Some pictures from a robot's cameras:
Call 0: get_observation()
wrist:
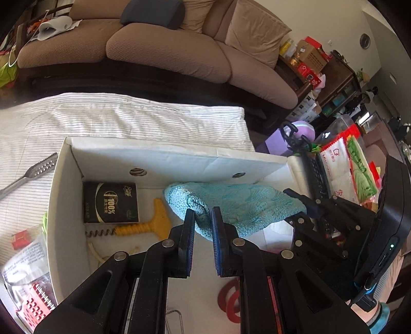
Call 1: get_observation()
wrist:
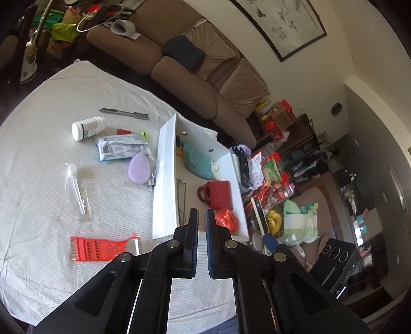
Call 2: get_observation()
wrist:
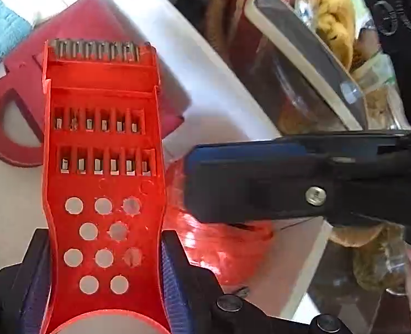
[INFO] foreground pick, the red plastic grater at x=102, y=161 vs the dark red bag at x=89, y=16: the red plastic grater
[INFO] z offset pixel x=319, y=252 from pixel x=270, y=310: 3 centimeters
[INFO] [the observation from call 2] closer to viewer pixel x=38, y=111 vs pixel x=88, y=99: pixel x=88, y=99
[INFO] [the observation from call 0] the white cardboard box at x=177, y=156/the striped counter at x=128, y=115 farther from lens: the striped counter
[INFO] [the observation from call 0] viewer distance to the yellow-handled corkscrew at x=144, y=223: 19 centimeters
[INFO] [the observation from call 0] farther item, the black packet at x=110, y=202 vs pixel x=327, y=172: pixel x=327, y=172
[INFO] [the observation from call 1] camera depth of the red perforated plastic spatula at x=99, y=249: 25 centimeters
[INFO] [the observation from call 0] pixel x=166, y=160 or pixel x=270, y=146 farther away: pixel x=270, y=146
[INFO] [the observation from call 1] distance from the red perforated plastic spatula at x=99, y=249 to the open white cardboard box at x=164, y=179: 24 centimeters
